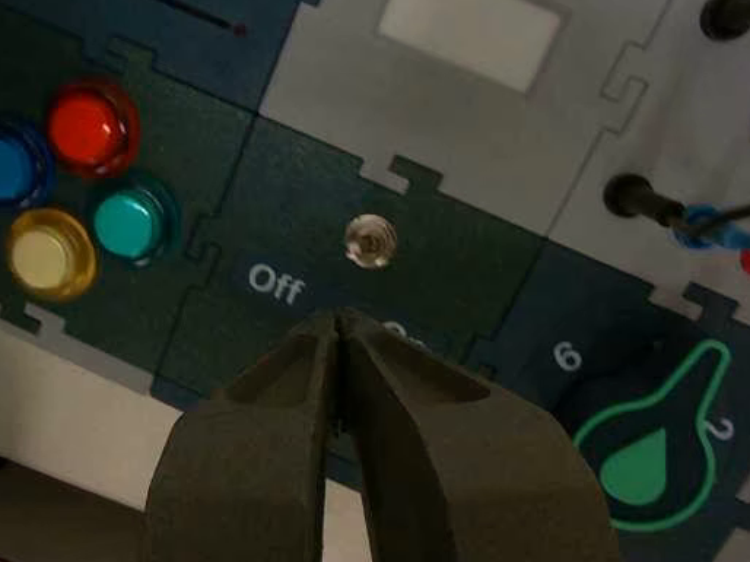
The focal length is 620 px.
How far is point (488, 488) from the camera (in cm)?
7.0
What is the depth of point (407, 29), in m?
0.195
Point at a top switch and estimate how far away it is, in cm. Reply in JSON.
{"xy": [366, 238], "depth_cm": 20.8}
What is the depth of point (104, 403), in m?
0.332
